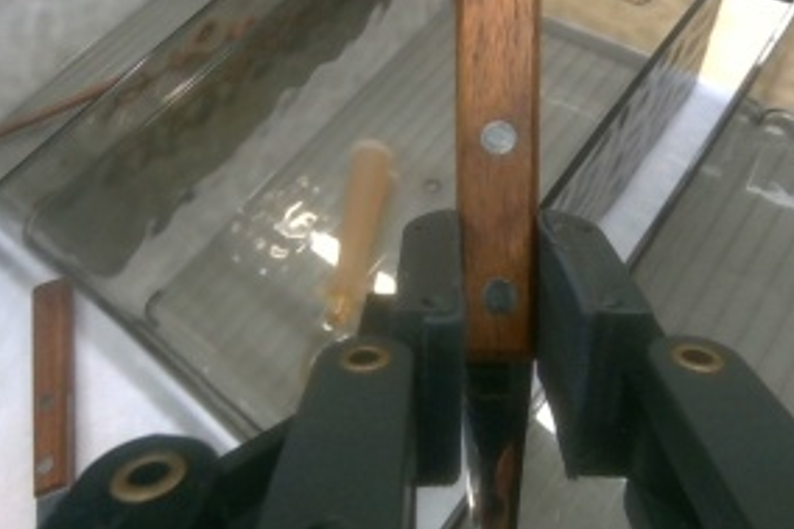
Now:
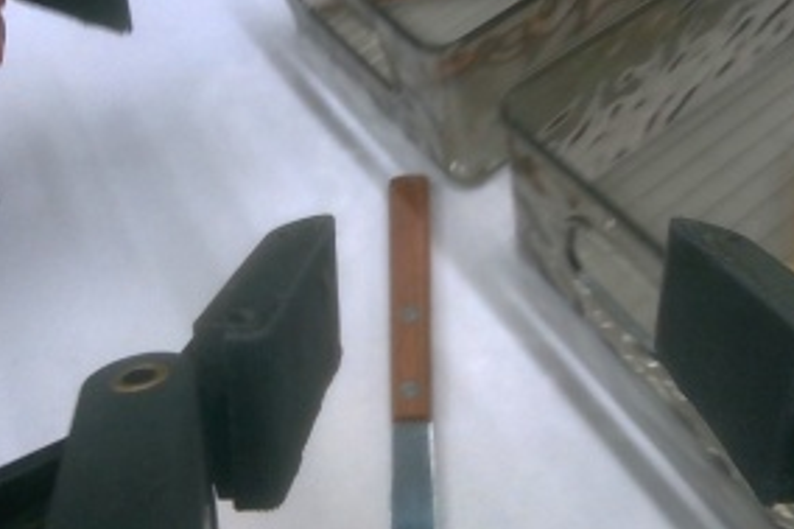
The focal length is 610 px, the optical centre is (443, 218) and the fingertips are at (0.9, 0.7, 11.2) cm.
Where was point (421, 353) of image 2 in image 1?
[57, 431]
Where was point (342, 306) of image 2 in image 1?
[3, 413]
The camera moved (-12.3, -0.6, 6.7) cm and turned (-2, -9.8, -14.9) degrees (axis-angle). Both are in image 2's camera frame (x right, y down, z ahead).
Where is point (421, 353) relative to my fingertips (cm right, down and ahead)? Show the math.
Match in image 1: (57, 431)
Lens distortion: small
Without the rotation = (57, 431) rotated by (2, 9.8, 14.9) degrees = (158, 307)
Parallax in x = 158 - 421 = -263 px
Pixels from centre = 158 - 443 = -285 px
Depth = (focal length · move right - pixels from centre · move ahead) / parallax = (610 · (-12.3) - (-285) · 6.7) / (-263) = (-7503 - (-1909.5)) / (-263) = -5593.5 / (-263) = 21.3 cm
Right of the camera = (x - centre x) · depth / focal length = (421 - 443) · 21.3 / 610 = -0.8 cm
Down from the camera = (y - centre y) · depth / focal length = (353 - 218) · 21.3 / 610 = 4.7 cm
From the fingertips = (right, down, depth) - fingertips = (-0.8, 4.7, 21.3) - (0.9, 0.7, 11.2) = (-1.7, 4.0, 10.1) cm
Would closing now pinch that exact spot? no
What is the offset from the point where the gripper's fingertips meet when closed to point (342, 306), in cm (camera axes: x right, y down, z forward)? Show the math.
Match in image 1: (3, 413)
Lens distortion: small
Without the rotation = (3, 413) rotated by (2, 9.8, 14.9) degrees = (119, 278)
Parallax in x = 119 - 342 = -223 px
Pixels from centre = 119 - 443 = -324 px
Depth = (focal length · move right - pixels from centre · move ahead) / parallax = (610 · (-12.3) - (-324) · 6.7) / (-223) = (-7503 - (-2170.8)) / (-223) = -5332.2 / (-223) = 23.9 cm
Right of the camera = (x - centre x) · depth / focal length = (342 - 443) · 23.9 / 610 = -4.0 cm
Down from the camera = (y - centre y) · depth / focal length = (306 - 218) · 23.9 / 610 = 3.4 cm
From the fingertips = (right, down, depth) - fingertips = (-4.0, 3.4, 23.9) - (0.9, 0.7, 11.2) = (-4.9, 2.7, 12.7) cm
Would closing now pinch that exact spot? no
